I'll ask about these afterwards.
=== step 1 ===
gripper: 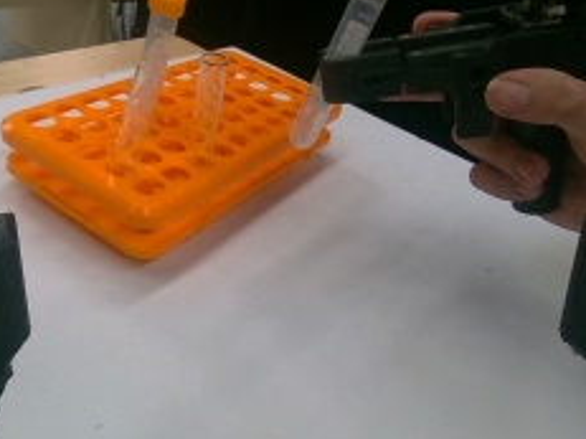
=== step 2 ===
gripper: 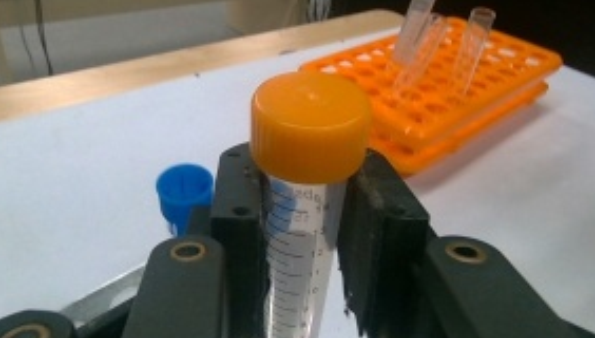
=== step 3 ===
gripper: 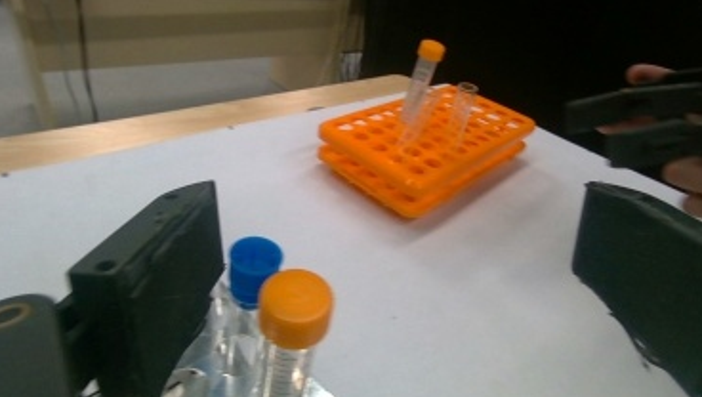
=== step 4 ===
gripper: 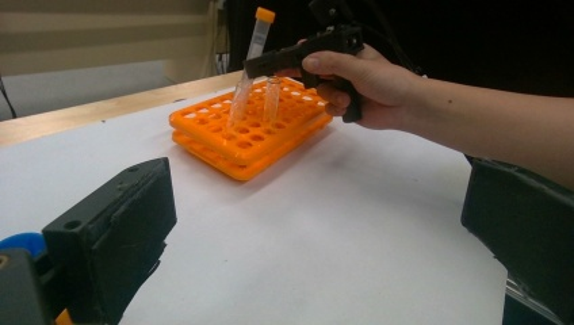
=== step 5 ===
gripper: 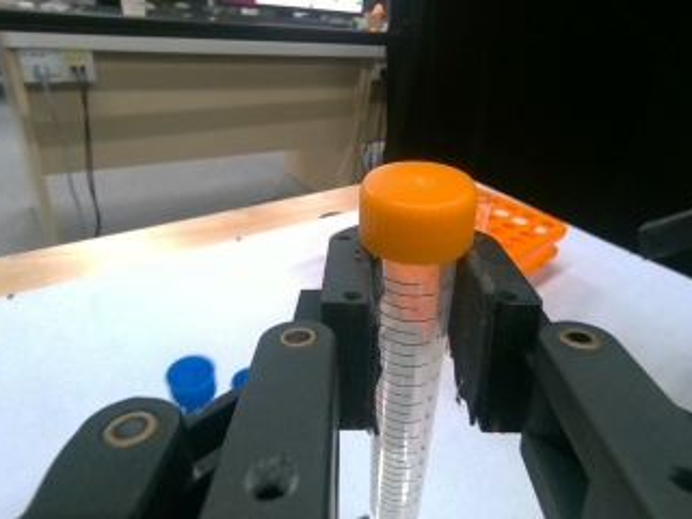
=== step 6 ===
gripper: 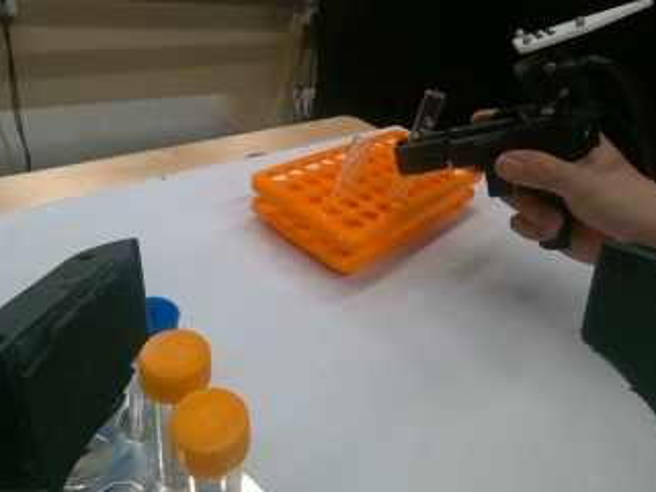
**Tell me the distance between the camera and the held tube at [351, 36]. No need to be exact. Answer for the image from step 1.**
Looks like 11 inches.

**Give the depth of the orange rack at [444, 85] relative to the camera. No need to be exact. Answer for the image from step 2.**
I'd estimate 15 inches.

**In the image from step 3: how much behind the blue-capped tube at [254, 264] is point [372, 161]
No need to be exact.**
About 9 inches.

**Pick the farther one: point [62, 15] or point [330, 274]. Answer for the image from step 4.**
Point [62, 15] is the farther one.

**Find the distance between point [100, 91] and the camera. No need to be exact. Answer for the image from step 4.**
I'd say 72 inches.

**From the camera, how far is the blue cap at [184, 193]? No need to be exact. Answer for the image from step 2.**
The blue cap at [184, 193] sits about 4 inches away.

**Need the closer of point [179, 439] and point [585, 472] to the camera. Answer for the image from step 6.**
That would be point [179, 439].

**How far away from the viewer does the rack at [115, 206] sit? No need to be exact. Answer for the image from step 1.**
The camera is 11 inches from the rack at [115, 206].

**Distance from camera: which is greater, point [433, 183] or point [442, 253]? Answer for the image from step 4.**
That's point [433, 183].

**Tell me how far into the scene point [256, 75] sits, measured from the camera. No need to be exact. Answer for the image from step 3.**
Roughly 92 inches.

